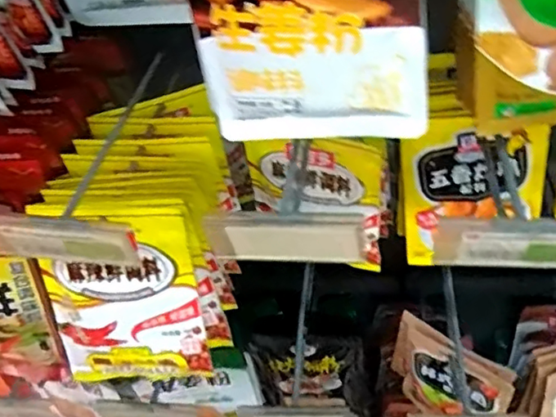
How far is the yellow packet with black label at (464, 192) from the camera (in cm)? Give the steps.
Endpoints: (432, 118), (431, 266)
Physical size ≈ 12.8 cm
Size in the image = sqrt((432 - 431)^2 + (266 - 118)^2) = 148 px
Focal length ≈ 570 px
Distance = focal length * physical size / size in the image = 570 * 12.8 / 148 = 49.3 cm
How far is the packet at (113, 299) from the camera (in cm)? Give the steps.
Endpoints: (125, 205), (125, 378)
Physical size ≈ 13.5 cm
Size in the image = 378 - 205 = 173 px
Distance = focal length * physical size / size in the image = 570 * 13.5 / 173 = 44.5 cm
